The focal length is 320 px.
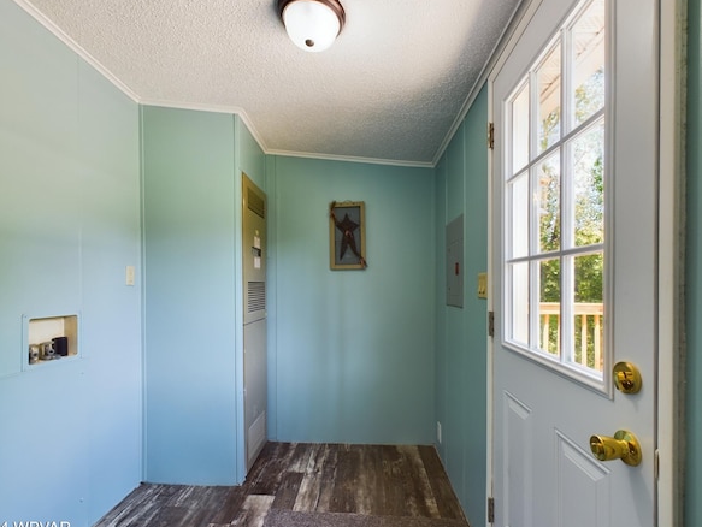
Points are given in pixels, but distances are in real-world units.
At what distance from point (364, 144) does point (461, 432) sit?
1917mm

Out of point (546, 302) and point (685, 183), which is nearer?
point (685, 183)

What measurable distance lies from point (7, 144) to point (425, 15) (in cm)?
160

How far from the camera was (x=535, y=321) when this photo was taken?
107 cm

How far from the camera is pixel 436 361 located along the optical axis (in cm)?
238

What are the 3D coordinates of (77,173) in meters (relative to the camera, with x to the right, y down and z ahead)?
(-1.26, -0.41, 1.43)

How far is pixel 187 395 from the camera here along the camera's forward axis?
184cm

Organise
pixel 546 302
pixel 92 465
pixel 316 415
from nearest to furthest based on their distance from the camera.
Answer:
pixel 546 302, pixel 92 465, pixel 316 415

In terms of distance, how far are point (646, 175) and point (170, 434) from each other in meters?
2.36

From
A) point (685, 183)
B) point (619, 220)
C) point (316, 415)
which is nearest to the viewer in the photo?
point (685, 183)

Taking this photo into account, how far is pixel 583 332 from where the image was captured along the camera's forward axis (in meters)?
0.86

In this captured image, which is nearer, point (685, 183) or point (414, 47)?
point (685, 183)

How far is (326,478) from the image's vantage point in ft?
6.49

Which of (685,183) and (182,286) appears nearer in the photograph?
(685,183)

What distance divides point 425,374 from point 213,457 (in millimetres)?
1533

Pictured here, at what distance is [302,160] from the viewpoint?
8.14 ft

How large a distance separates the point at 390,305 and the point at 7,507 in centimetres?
213

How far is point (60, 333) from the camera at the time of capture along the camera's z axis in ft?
4.53

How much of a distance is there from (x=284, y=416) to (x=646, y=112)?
2548mm

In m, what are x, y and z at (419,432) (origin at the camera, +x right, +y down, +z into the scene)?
(0.52, 1.29, 2.42)

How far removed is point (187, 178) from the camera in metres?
1.87

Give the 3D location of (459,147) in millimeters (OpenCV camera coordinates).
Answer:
(629, -677, 1869)

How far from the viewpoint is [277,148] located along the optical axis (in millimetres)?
2417
